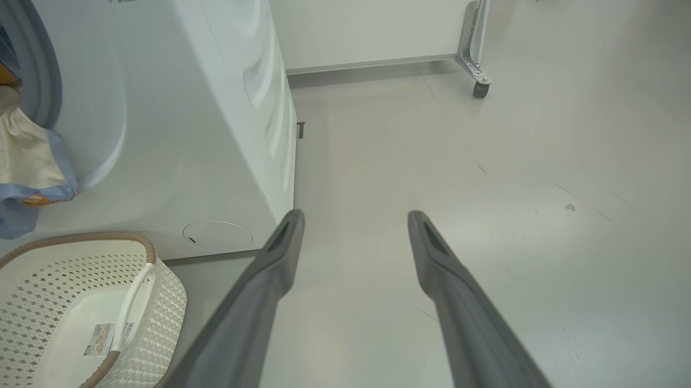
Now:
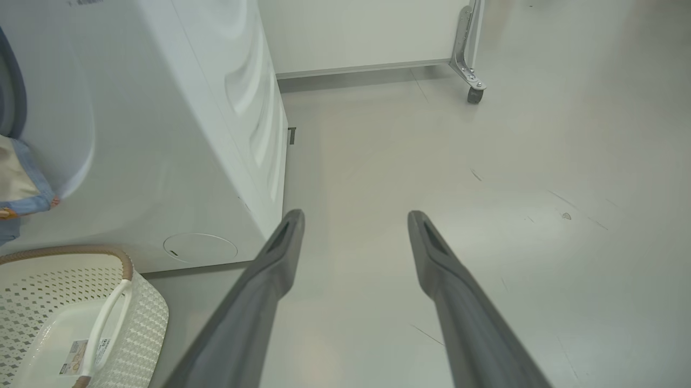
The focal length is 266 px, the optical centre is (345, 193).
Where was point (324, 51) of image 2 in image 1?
[331, 47]
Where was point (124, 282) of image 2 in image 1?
[148, 265]
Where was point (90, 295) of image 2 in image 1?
[112, 281]
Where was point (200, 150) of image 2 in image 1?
[222, 140]
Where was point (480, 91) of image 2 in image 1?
[486, 86]
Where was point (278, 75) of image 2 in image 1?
[288, 71]
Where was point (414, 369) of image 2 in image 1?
[421, 351]
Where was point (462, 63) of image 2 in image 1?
[468, 58]
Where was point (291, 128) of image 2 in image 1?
[300, 123]
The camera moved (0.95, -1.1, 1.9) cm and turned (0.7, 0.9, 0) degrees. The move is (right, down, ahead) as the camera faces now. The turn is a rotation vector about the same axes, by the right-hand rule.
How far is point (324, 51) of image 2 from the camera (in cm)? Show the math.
Same point in image 1: (331, 47)
Lens distortion: small
Without the rotation = (331, 47) rotated by (-0.7, -0.9, 0) degrees = (327, 51)
Shift in x = 327 - 324 = 3 px, too small to triangulate
Depth by eye ≈ 82.9 cm
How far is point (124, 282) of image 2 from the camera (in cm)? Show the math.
Same point in image 1: (148, 265)
Lens distortion: too large to triangulate
Depth by eye ≈ 32.8 cm
